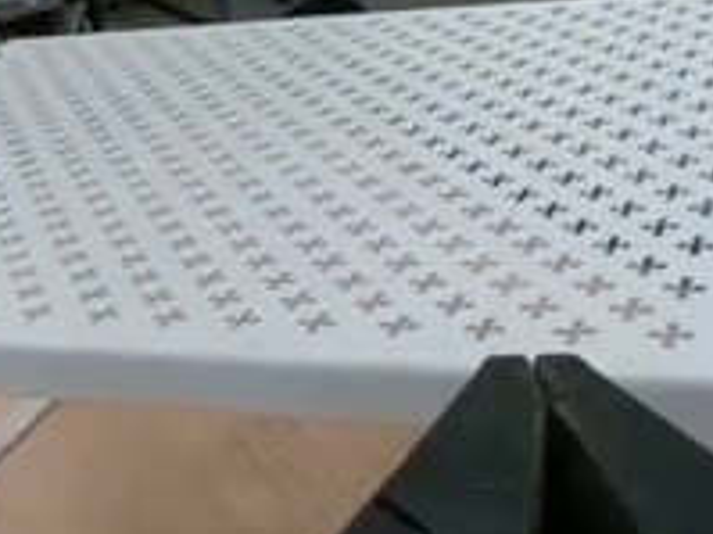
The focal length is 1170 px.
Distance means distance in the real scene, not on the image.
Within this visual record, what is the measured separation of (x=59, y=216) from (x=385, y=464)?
0.16 meters

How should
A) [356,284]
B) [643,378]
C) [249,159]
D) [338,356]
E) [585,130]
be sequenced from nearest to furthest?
[643,378], [338,356], [356,284], [585,130], [249,159]

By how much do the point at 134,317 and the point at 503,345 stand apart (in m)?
0.08

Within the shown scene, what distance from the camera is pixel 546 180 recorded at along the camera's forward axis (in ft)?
0.83

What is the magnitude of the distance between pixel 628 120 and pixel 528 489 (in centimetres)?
21.0

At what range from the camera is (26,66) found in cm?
43.1

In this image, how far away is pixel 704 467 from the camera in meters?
0.08

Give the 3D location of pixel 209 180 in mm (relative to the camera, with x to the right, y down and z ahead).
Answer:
(-36, -22, 292)

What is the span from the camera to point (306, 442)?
1.394 ft

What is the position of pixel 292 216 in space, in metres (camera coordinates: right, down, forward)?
(-0.014, -0.012, 0.262)

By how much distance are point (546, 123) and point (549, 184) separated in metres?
0.04

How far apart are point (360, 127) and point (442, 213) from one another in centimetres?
6.5

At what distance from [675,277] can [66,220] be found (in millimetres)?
151

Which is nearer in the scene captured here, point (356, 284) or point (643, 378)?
point (643, 378)

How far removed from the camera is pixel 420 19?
0.39 m

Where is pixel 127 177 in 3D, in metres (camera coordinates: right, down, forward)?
(-0.059, -0.024, 0.304)

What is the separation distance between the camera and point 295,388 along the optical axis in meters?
0.21

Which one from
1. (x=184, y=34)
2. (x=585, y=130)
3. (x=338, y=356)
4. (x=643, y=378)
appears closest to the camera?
(x=643, y=378)

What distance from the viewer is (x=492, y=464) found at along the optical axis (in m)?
0.08

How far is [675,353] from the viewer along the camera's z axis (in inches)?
7.24

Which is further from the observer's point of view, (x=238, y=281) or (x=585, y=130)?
(x=585, y=130)

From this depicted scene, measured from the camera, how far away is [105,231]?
0.27 metres
